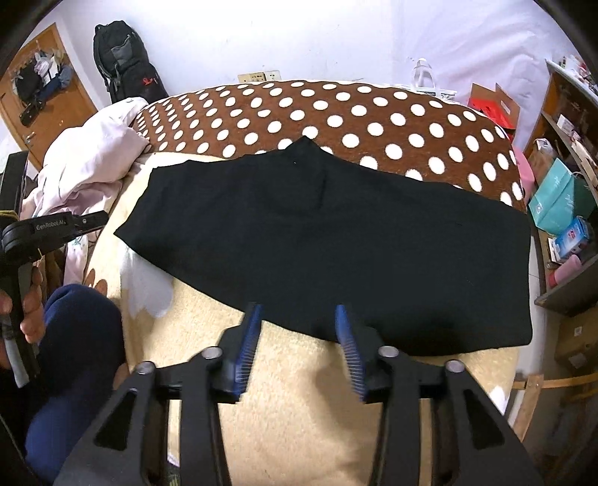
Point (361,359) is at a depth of 7.6 cm.
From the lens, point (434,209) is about 22.7 cm away.
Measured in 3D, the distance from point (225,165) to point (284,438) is 36.2 cm.
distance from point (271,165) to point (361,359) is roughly 28.1 cm
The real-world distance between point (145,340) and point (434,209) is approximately 38.5 cm.
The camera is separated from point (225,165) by 32.5 cm.
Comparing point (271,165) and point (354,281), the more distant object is point (271,165).
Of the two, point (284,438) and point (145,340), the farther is point (145,340).
